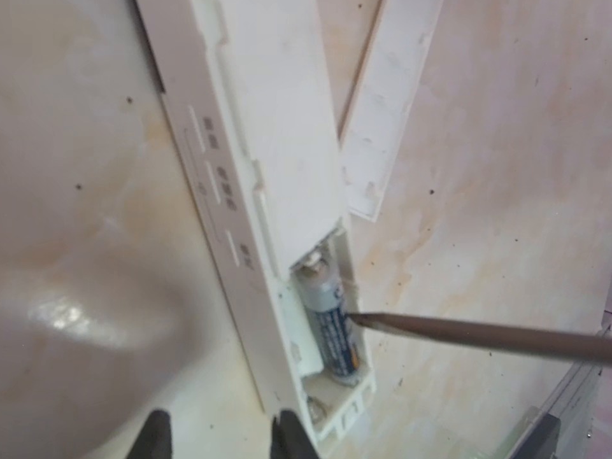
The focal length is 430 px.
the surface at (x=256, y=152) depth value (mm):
80
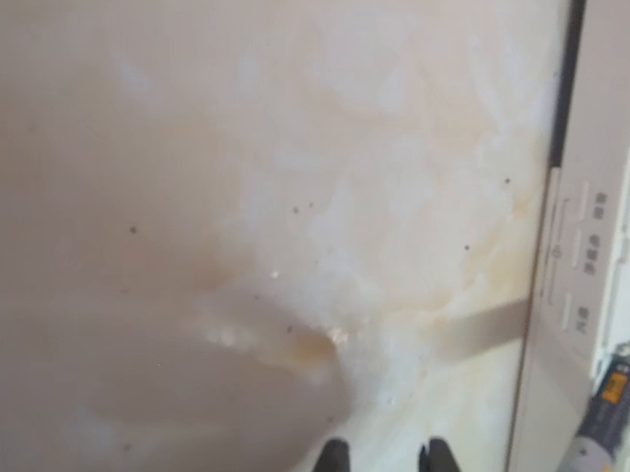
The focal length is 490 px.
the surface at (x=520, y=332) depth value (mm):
132
